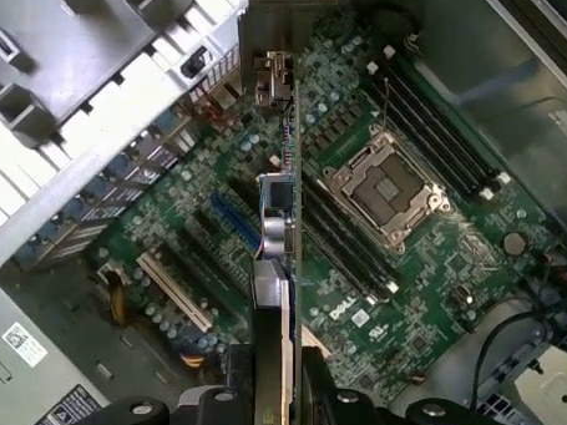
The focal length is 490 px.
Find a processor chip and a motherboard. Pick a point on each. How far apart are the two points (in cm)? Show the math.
Processor chip: pixel (381, 185), depth ≈ 43.1 cm
Motherboard: pixel (423, 234), depth ≈ 43.3 cm
Difference across the image ≈ 5.7 cm
Depth difference = 43.3 - 43.1 = 0.2 cm
Straight-line distance = √(difference across the image² + depth difference²) = √(5.7² + 0.2²) = 5.7 cm
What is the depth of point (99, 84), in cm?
44.6
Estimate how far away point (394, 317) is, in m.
0.43
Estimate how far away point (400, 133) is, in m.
0.43
